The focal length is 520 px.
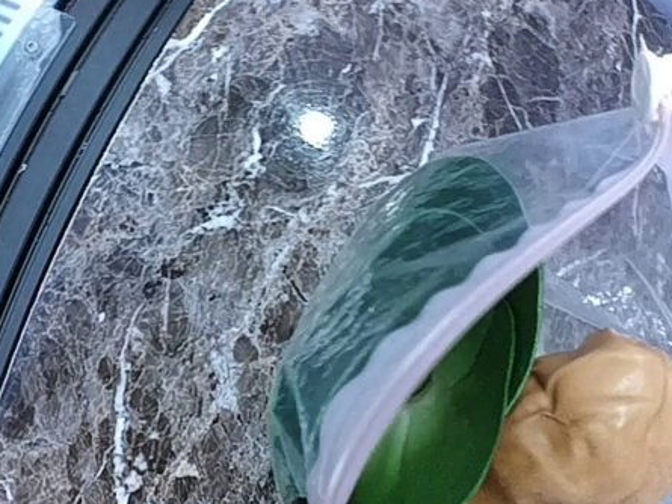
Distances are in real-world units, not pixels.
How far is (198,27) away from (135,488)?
0.959 feet

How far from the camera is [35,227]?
26.7cm

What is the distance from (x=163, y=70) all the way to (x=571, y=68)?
13.34 inches

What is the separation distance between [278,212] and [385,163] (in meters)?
0.081

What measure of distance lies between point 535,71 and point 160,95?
0.968ft

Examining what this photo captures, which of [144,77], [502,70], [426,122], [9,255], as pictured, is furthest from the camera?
[502,70]

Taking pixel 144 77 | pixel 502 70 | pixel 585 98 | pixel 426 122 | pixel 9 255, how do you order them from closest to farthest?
pixel 9 255
pixel 144 77
pixel 426 122
pixel 502 70
pixel 585 98

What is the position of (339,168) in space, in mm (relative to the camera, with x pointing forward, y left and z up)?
(330, -2, 54)

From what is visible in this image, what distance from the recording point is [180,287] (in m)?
0.294

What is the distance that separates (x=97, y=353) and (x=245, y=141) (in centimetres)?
15.7

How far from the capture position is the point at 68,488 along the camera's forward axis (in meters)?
0.265

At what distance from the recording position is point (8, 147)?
0.852 ft

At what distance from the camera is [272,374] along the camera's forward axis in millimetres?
311

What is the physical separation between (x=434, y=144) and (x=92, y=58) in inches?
9.25

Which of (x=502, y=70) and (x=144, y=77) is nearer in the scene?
(x=144, y=77)

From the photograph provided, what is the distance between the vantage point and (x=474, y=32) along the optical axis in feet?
1.224

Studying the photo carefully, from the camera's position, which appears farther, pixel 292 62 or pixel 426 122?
pixel 426 122

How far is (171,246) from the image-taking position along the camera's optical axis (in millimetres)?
293

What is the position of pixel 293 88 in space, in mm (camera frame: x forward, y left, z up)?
(322, 27, 106)

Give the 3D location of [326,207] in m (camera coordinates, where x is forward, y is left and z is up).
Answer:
(0.326, 0.006, 0.028)

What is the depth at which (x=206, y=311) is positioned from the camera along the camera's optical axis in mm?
299

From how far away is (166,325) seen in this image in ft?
0.954

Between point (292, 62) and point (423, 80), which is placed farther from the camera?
point (423, 80)
